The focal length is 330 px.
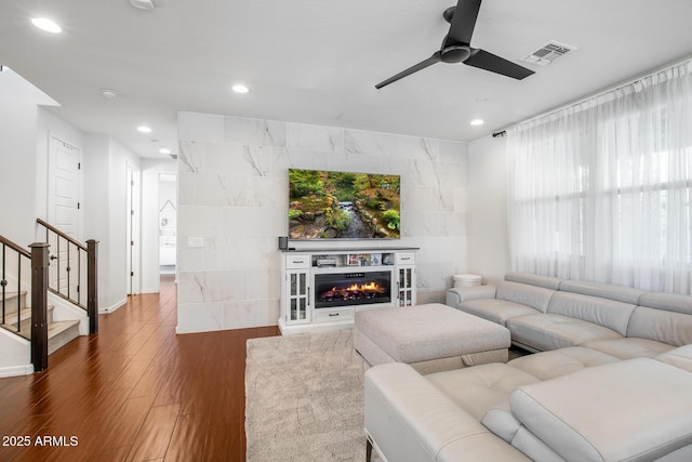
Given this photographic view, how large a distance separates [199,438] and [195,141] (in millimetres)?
3227

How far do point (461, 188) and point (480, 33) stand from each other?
123 inches

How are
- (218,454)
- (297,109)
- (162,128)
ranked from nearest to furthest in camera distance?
(218,454), (297,109), (162,128)

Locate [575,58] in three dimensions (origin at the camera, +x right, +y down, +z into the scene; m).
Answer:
(1.92, -1.44, 2.72)

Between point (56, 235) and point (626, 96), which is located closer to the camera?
point (626, 96)

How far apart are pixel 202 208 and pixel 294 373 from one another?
2.34 m

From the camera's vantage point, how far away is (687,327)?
2.38 meters

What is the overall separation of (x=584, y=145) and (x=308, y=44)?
3.09 metres

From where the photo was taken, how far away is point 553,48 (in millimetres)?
2543

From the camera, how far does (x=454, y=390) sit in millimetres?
1699

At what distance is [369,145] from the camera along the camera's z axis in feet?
15.5

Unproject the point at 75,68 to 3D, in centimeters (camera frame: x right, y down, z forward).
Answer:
(-238, -143, 286)

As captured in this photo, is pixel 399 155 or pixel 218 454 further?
pixel 399 155

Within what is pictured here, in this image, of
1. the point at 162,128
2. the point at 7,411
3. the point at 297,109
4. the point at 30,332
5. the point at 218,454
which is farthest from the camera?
the point at 162,128

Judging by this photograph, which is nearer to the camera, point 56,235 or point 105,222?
point 56,235

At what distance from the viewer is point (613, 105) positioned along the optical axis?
10.7 feet

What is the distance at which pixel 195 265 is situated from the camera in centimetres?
396

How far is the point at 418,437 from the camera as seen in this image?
1.09 metres

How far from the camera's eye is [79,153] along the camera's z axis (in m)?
4.77

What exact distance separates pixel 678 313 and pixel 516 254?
1878 mm

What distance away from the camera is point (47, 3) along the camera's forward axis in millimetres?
2033

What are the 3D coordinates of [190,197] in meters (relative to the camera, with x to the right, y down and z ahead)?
(-1.88, -0.41, 3.95)

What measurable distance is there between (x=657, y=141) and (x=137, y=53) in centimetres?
455
